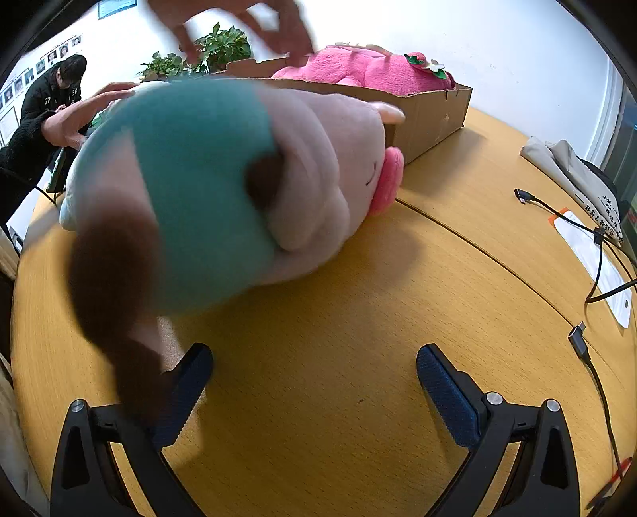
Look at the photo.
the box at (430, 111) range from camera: 7 inches
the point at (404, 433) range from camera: 3 inches
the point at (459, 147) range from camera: 11 inches
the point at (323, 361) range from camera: 4 inches
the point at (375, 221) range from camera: 7 inches
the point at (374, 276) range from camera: 6 inches
